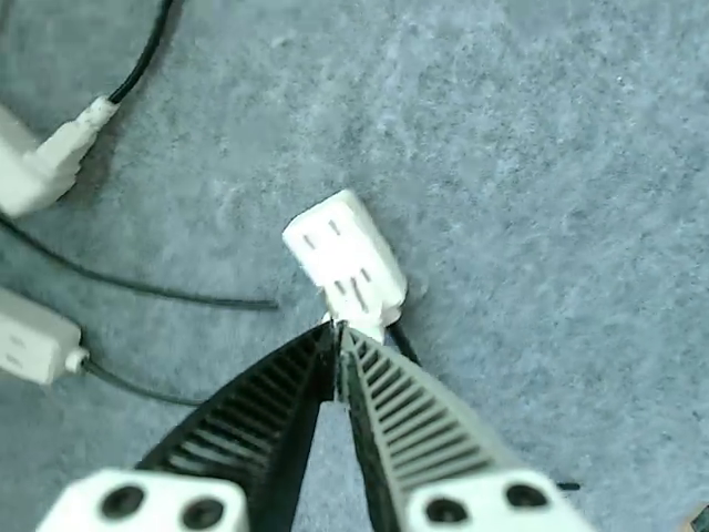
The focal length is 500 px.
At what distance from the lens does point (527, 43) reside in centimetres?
17.3

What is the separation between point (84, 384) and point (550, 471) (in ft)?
0.73

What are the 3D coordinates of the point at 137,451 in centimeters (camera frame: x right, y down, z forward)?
(-10.8, 9.2, 25.1)

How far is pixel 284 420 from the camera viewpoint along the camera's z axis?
95mm

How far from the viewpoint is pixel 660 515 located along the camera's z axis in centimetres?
23.3

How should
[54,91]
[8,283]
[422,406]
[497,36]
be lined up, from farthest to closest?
[8,283] > [54,91] > [497,36] > [422,406]

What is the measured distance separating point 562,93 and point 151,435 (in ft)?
0.77

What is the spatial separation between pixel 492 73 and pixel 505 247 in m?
0.07

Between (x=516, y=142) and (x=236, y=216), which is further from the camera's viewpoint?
(x=236, y=216)

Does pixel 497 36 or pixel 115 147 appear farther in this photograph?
pixel 115 147

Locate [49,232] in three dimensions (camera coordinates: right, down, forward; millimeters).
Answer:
(-131, -15, 215)

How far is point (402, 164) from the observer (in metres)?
0.19

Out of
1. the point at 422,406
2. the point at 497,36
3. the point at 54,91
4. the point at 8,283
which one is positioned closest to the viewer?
the point at 422,406

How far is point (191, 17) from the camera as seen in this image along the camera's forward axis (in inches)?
7.15

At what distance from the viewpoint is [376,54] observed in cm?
17.9

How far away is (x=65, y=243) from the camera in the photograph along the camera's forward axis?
21.7 centimetres

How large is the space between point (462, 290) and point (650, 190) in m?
0.08

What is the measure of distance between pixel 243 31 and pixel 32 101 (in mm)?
89

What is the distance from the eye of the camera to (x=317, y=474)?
0.24m

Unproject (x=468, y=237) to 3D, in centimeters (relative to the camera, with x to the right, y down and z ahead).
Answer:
(4.5, -1.2, 19.8)

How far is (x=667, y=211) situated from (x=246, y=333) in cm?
17.6

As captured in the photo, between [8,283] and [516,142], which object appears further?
[8,283]

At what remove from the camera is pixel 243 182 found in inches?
7.87
